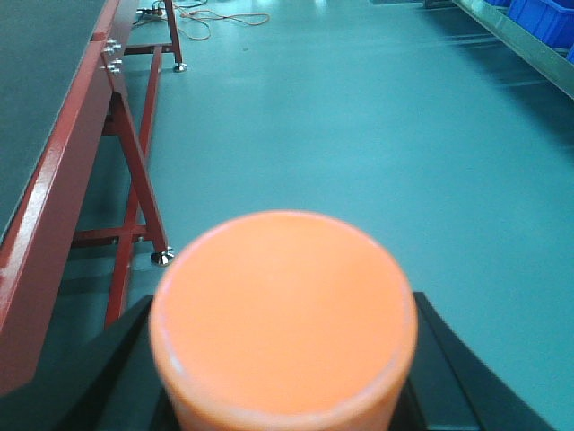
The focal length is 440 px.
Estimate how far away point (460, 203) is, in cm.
161.2
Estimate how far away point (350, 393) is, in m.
0.069
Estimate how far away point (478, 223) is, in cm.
153.6
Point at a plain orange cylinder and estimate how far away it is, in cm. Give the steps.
Location: (282, 313)
Endpoints: (149, 321), (417, 321)
Size in pixels = 417 - 149 = 268 px
Physical size ≈ 4.9 cm
Depth = focal length * physical size / size in pixels = 440 * 4.9 / 268 = 8.0 cm
